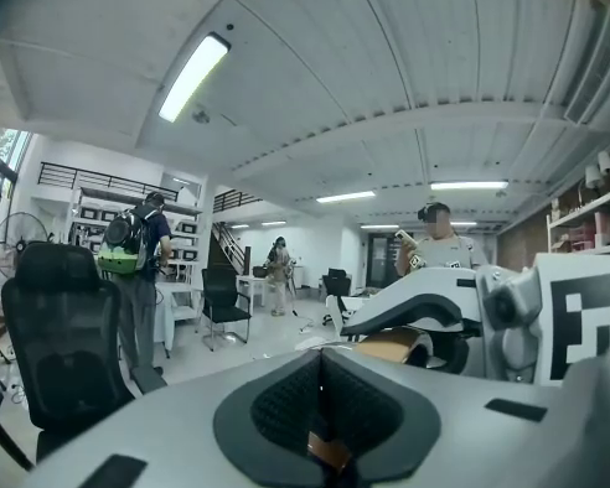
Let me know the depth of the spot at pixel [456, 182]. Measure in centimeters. 217.5 cm
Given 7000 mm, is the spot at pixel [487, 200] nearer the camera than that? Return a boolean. true
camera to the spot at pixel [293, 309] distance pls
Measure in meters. 3.877 m
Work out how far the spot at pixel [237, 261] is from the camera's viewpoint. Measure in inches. 210.7 in
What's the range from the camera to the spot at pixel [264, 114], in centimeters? 202.0 cm
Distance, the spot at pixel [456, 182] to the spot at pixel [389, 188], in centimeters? 146.2 cm
